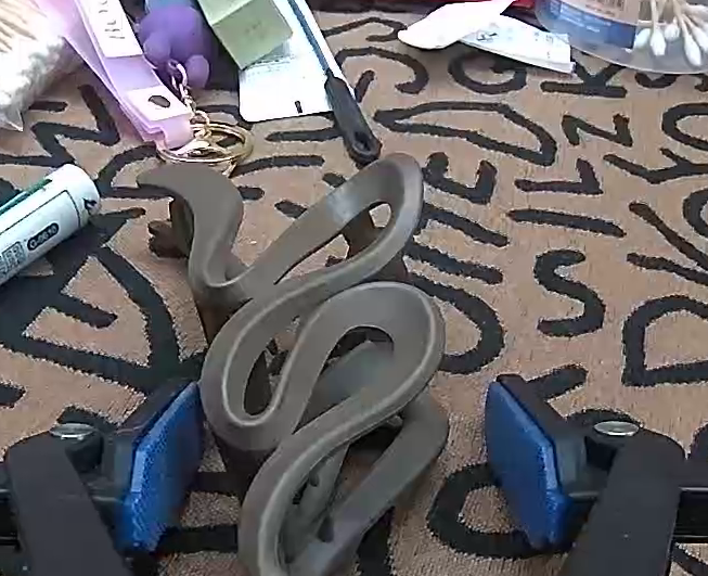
Find the depth of the surface at (459, 152). Roughly is fine. Tell me briefly.
Close to 24 centimeters.
whether the surface at (395, 41) is farther from the viewer than the surface at (232, 294)
yes
does the surface at (102, 462) sit further than 5 centimeters away from the lens
yes
What's the camera's distance to the surface at (647, 297)? Roughly is fine. Tell me briefly.
Around 20 centimeters.
Compute the norm of the vector from the surface at (395, 41) to the surface at (597, 563). Roughly is fine. Tell me briefly.
roughly 26 centimeters
How far away does the surface at (597, 563) sit from the point where this was shot? Roughly is fine. Tell me briefly.
Estimated at 7 centimeters.
From the surface at (102, 462), how far is the surface at (269, 153)? Roughly is fine. Tell me briefly.
16 centimeters or so.
